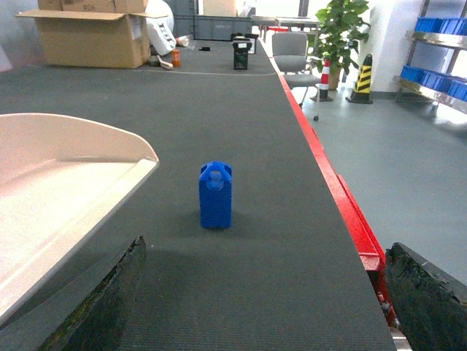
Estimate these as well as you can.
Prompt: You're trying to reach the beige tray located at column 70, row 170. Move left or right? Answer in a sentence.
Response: That's left.

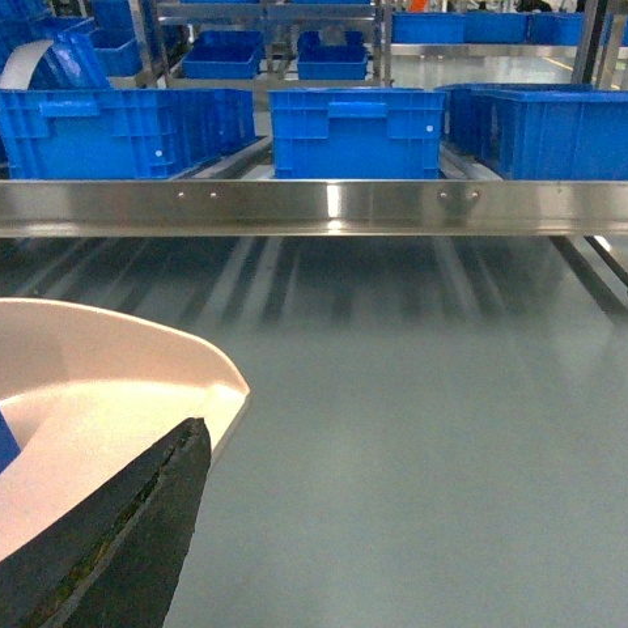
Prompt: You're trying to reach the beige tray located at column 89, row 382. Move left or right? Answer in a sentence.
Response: That's left.

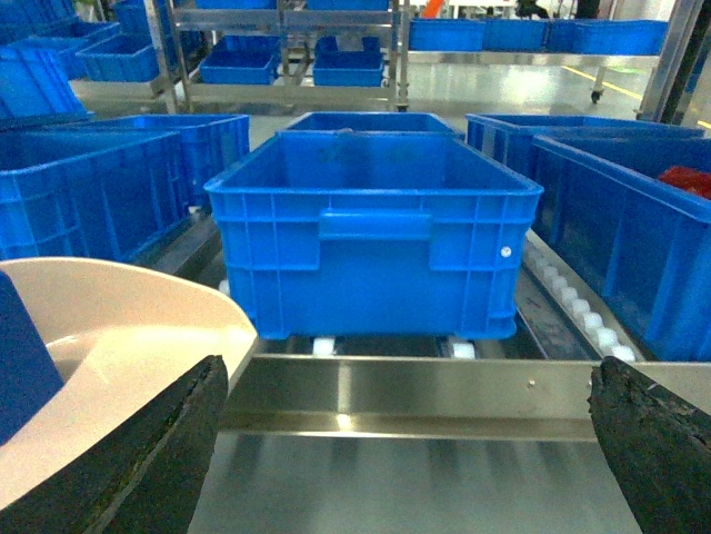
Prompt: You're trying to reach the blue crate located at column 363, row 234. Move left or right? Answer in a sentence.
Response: That's left.

